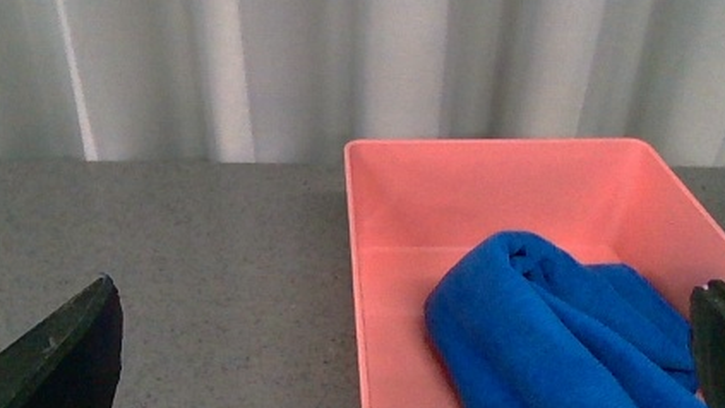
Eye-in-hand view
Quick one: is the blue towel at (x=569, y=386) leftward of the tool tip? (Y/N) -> N
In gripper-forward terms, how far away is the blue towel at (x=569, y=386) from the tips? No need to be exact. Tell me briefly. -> Roughly 17 cm.
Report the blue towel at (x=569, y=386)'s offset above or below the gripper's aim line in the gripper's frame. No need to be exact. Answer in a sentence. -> Move 22 cm down.
